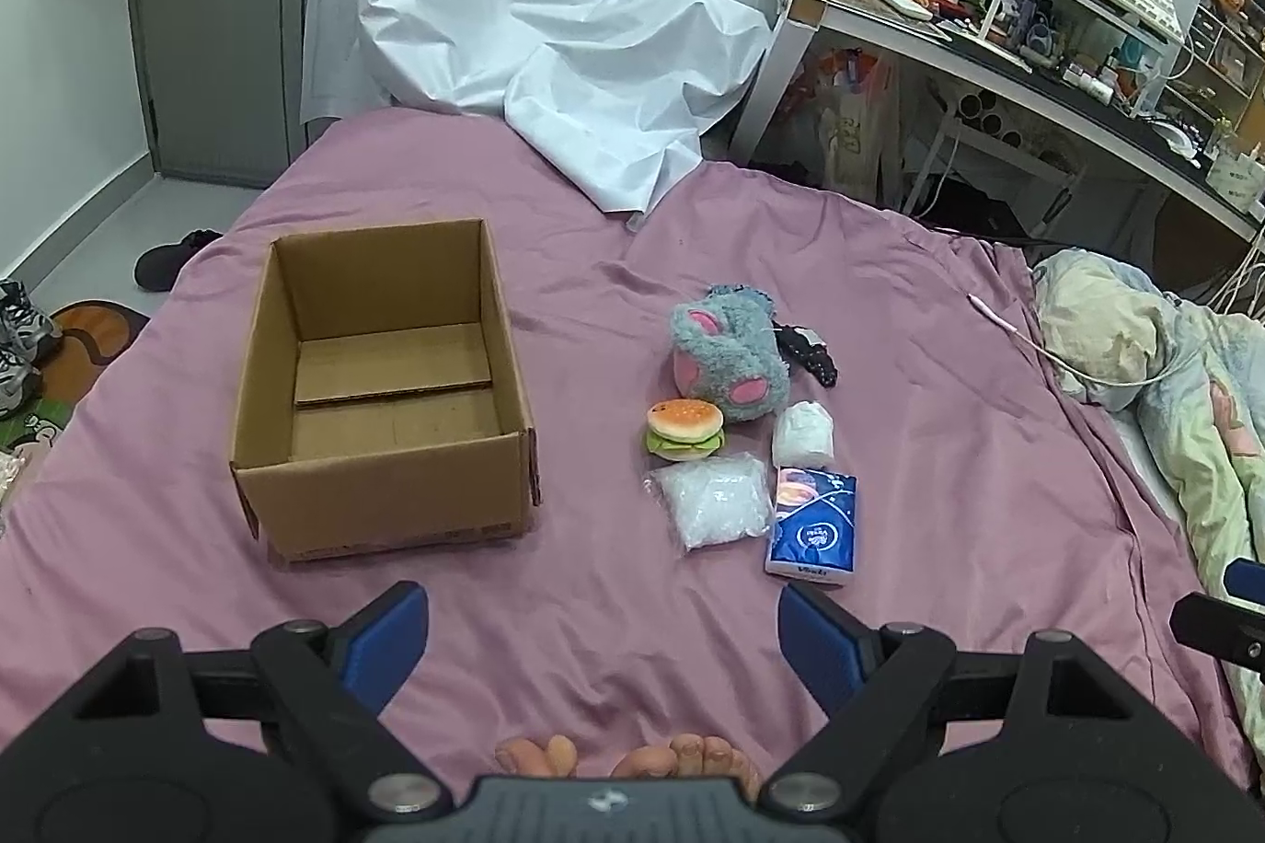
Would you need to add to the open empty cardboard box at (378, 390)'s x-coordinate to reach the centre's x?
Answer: yes
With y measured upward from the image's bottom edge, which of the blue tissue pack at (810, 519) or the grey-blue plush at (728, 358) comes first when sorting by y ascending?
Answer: the blue tissue pack
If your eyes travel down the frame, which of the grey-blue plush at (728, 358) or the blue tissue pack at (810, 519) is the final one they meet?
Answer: the blue tissue pack
